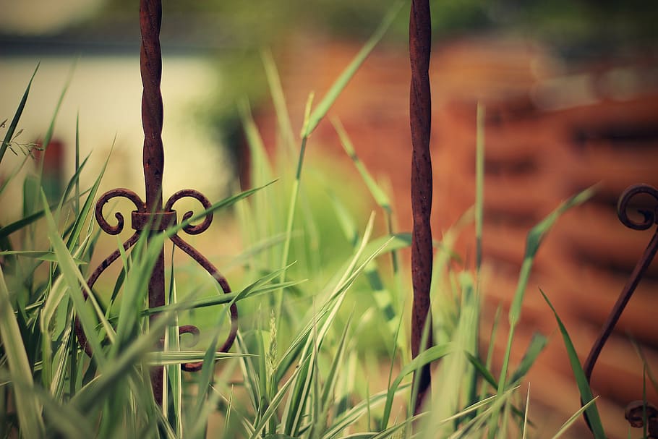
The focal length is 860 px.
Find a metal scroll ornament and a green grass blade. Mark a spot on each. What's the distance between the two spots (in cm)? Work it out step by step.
Metal scroll ornament: pixel (150, 226), depth ≈ 59.8 cm
Green grass blade: pixel (527, 269), depth ≈ 65.8 cm
Gap in the image plane ≈ 27.9 cm
Depth gap = 65.8 - 59.8 = 6.0 cm
Straight-line distance = √(gap in the image plane² + depth gap²) = √(27.9² + 6.0²) = 28.5 cm
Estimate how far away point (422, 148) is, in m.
0.605
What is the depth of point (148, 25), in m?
0.596
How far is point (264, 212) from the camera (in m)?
0.875
